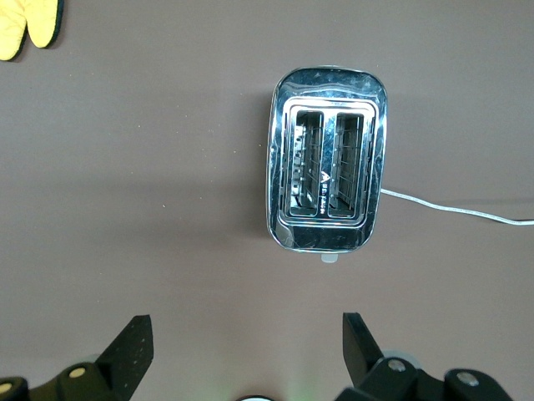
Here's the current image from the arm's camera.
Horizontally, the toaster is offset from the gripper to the right.
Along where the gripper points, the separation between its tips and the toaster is 27.2 centimetres.
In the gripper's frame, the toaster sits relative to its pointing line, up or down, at 6.7 centimetres up.
